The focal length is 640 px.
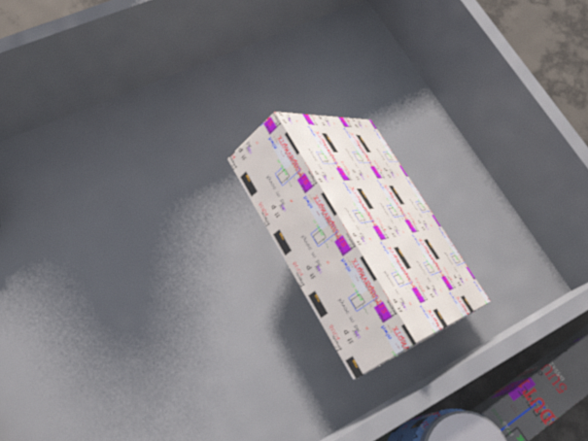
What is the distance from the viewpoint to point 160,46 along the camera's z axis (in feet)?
1.95

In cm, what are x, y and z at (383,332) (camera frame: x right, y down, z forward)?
(6.2, 7.7, 44.4)

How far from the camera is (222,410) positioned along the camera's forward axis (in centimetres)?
53.4

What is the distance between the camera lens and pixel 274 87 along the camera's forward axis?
65.5 cm

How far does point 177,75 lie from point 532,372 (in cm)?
43.4

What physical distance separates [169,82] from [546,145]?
361mm

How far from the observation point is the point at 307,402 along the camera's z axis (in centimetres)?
54.5

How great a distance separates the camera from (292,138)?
1.562 feet

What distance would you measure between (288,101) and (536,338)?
0.33 meters

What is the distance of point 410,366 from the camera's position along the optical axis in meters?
0.57

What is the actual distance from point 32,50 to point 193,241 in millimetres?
209

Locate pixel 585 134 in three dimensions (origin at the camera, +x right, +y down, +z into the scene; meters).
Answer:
(0.309, -0.091, 0.686)

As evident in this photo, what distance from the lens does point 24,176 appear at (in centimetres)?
58.7

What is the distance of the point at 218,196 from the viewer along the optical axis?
604 mm

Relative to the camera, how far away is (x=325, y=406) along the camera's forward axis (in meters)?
0.55

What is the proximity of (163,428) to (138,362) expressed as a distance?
0.06 metres

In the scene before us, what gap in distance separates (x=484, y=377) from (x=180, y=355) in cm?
27.0

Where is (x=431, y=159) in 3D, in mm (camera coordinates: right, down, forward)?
(138, -61, 648)
